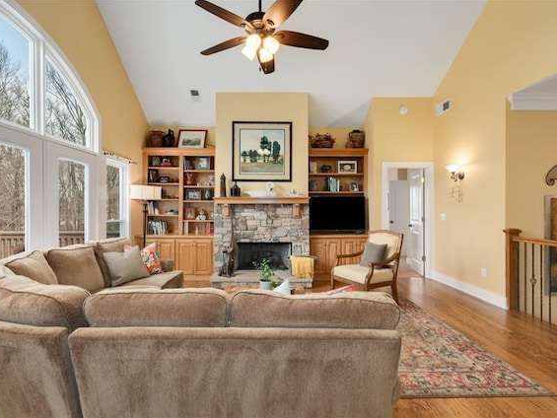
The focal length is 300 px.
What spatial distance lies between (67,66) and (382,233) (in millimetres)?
4969

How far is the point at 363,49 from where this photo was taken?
5.00 metres

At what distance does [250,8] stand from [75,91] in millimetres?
2787

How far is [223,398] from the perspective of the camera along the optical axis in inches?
52.7

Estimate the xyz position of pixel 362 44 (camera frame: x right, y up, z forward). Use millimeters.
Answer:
(1383, 2713, 4925)

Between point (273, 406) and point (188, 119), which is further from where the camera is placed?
point (188, 119)

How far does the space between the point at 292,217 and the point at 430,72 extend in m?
3.56

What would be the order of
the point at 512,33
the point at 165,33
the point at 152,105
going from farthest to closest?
the point at 152,105
the point at 165,33
the point at 512,33

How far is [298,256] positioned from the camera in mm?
5320

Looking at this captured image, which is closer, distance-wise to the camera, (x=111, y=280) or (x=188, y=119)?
(x=111, y=280)

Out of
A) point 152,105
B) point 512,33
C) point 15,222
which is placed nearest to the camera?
point 15,222

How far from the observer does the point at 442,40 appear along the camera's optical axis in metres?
4.85

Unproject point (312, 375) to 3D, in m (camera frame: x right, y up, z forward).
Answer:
(0.15, -0.74, 1.33)

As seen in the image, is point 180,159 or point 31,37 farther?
point 180,159

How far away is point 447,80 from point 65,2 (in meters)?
5.93

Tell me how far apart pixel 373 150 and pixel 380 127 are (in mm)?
450

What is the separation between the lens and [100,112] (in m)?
4.51

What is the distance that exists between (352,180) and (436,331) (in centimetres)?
369

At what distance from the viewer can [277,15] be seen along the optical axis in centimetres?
265

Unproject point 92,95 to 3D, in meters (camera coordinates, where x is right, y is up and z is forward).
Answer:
(-2.76, 1.69, 4.34)

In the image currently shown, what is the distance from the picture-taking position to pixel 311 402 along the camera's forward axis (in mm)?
1348

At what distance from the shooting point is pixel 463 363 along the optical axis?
261 centimetres

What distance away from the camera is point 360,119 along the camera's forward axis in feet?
20.6
